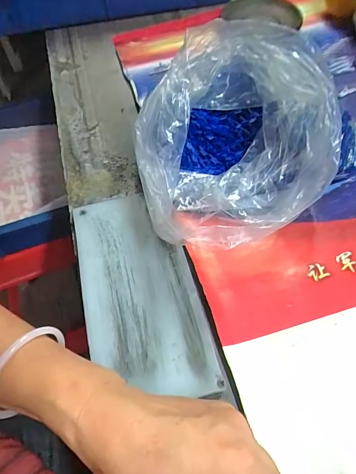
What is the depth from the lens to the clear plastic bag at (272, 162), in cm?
30.8
